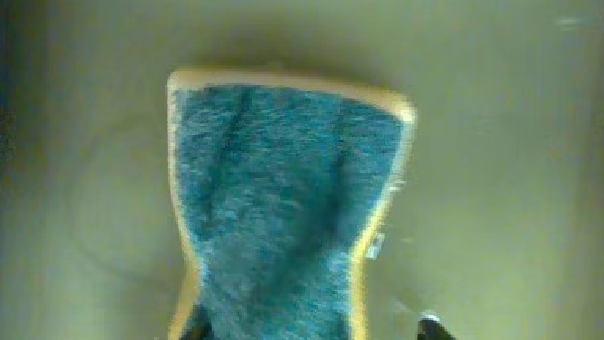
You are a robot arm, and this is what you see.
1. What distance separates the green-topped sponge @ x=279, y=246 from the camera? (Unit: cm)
10.9
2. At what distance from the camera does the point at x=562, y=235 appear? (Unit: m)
0.135
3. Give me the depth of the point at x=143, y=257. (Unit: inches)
5.5
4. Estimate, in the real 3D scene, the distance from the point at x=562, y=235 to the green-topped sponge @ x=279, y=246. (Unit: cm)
8.0
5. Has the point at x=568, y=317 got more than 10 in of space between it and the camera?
No
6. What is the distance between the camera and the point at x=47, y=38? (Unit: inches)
5.2
